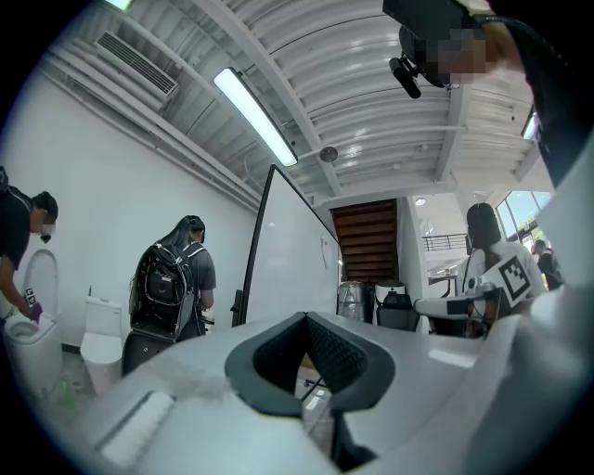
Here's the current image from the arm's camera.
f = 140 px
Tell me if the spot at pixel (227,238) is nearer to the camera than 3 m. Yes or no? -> yes
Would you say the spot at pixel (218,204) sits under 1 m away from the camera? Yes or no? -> no
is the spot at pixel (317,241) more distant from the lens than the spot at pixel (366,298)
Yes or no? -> no
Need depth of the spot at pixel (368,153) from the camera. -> Approximately 1.66 m.
